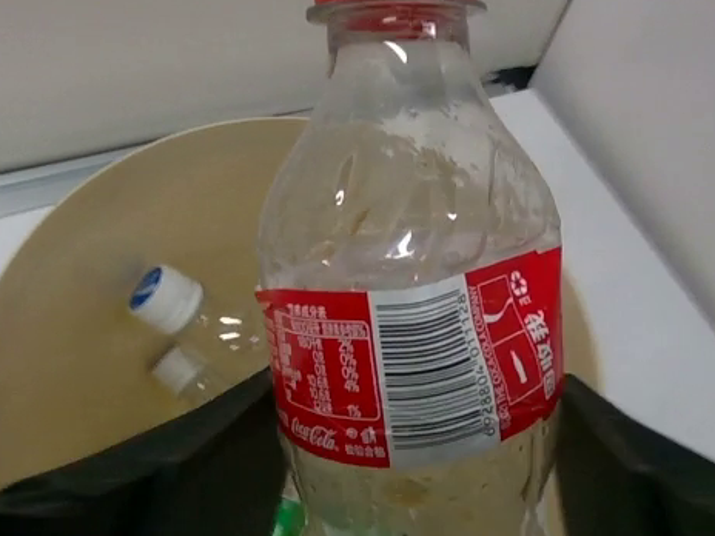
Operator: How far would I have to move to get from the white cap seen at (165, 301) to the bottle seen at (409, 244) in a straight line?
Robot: The distance is about 8.6 inches.
